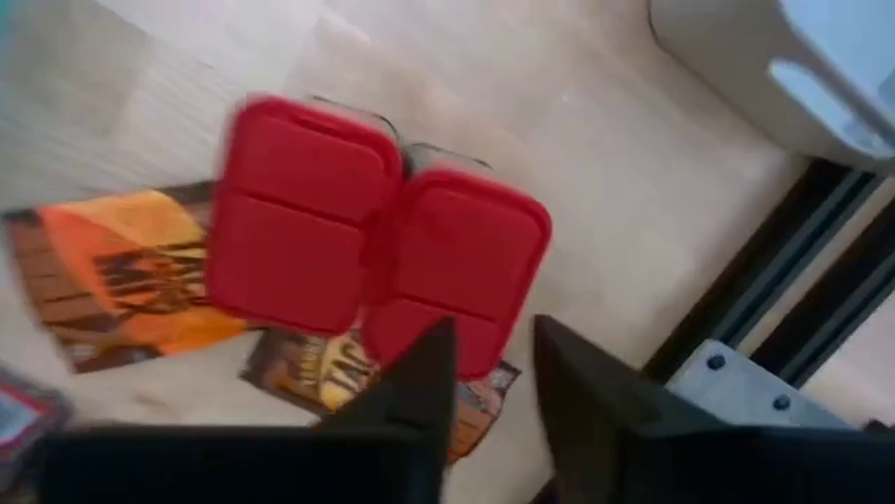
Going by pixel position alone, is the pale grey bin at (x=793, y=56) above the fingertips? Yes.
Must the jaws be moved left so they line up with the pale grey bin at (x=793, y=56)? No.
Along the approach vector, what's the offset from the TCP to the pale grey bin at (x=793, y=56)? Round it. Approx. 6 cm.
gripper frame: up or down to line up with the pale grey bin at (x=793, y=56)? Up.
